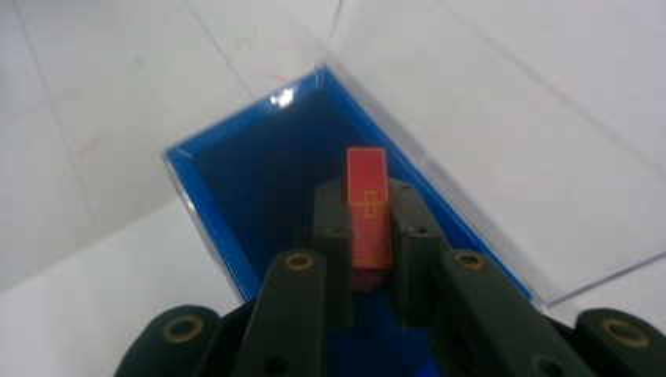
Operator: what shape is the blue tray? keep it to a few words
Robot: rectangular with raised edges
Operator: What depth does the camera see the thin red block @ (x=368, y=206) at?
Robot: ~91 mm
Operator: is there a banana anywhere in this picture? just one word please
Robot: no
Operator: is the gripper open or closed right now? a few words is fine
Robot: closed around the red piece
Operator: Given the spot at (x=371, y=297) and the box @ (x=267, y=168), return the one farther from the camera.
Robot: the box @ (x=267, y=168)
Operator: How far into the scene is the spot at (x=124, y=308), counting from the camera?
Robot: ~135 mm
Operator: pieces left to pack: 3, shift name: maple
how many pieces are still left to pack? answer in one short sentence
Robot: there are 3 pieces left to pack.
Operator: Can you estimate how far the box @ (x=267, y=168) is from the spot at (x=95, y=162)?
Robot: ~92 mm
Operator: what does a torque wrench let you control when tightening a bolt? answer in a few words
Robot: how much torque is applied
